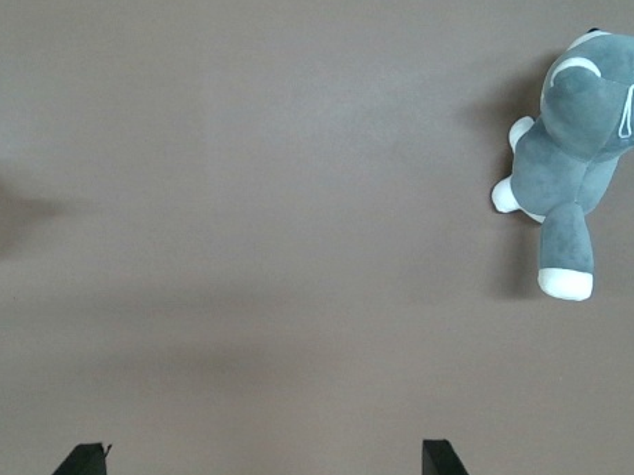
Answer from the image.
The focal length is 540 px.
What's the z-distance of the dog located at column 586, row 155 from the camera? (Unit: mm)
534
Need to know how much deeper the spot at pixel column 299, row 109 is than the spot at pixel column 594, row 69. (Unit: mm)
140
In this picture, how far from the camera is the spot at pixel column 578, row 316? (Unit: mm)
662
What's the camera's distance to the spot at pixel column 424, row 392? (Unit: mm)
667
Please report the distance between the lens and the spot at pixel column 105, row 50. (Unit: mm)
614
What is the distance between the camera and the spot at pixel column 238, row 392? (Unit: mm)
659
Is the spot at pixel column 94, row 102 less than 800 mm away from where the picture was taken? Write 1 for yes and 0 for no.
1
